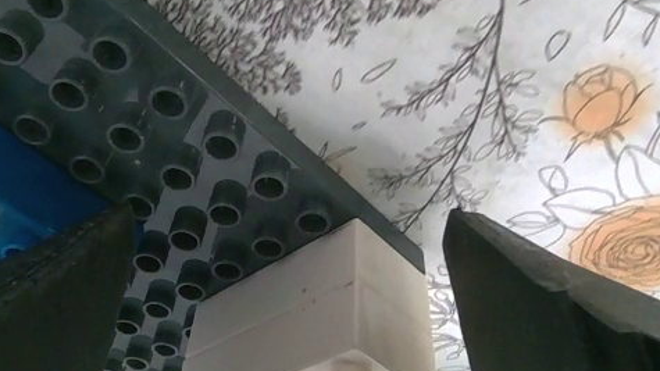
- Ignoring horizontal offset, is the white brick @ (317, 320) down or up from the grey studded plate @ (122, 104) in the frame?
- down
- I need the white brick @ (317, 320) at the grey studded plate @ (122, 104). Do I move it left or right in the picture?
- left
